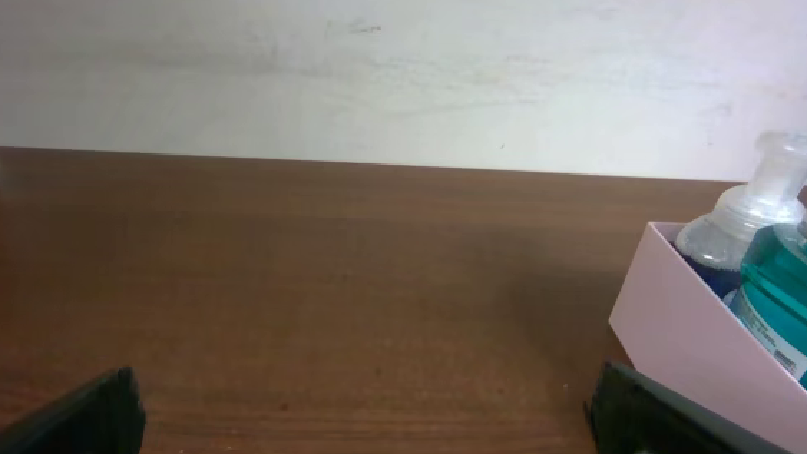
* **L/R of the mouthwash near (779,307) w.r.t. gripper:** Right
* **gripper tip distance to the box near (690,345):** 26.1 cm
